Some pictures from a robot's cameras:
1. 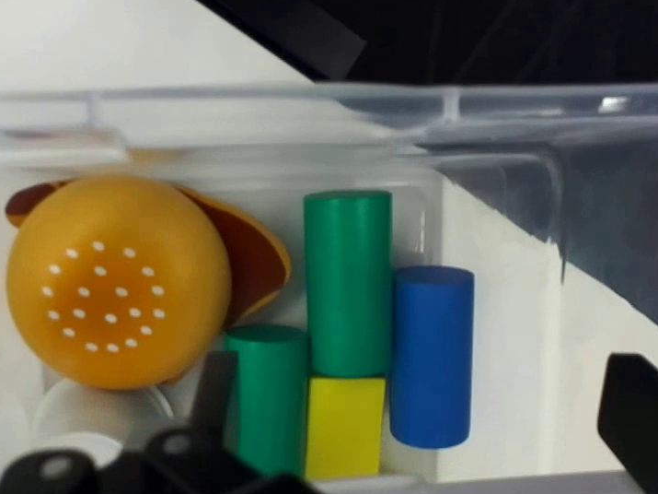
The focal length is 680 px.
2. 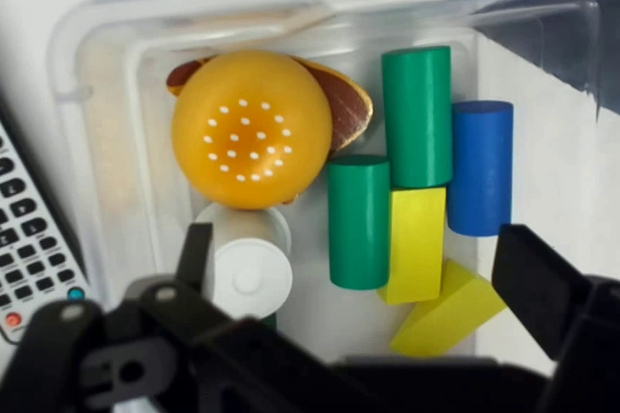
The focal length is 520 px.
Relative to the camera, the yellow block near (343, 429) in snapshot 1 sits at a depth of 24 centimetres.
